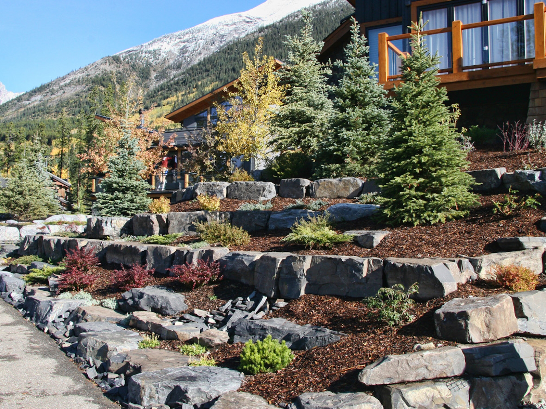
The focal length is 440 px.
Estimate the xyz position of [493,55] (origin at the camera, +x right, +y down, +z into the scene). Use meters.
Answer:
(6.11, -4.14, 12.40)

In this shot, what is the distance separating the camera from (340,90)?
12621mm

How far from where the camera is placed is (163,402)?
4.85 metres

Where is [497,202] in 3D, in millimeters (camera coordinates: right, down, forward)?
(3825, -26, 7623)

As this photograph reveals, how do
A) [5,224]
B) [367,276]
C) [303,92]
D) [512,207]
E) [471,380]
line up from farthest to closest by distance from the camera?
[5,224], [303,92], [512,207], [367,276], [471,380]

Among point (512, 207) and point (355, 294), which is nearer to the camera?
point (355, 294)

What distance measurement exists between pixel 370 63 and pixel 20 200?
2037cm

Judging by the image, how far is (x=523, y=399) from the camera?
438 cm

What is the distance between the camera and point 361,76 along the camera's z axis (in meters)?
12.8

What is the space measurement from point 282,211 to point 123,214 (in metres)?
6.61

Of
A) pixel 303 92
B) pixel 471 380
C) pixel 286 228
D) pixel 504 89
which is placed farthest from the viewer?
pixel 303 92

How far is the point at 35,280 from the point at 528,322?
37.1ft

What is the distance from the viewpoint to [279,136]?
52.5ft

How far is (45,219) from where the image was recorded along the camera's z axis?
2585 cm

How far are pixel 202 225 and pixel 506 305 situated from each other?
7.06m

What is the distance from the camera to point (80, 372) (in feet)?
19.6

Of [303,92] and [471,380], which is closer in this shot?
[471,380]

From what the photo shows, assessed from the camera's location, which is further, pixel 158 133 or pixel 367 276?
pixel 158 133

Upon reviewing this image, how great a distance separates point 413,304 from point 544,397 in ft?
5.29

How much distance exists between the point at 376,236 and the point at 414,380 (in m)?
3.36

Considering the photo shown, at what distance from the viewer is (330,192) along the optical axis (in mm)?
11019

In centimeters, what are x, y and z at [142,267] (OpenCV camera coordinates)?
(-299, 145, 1011)

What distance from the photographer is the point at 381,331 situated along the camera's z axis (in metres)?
5.26
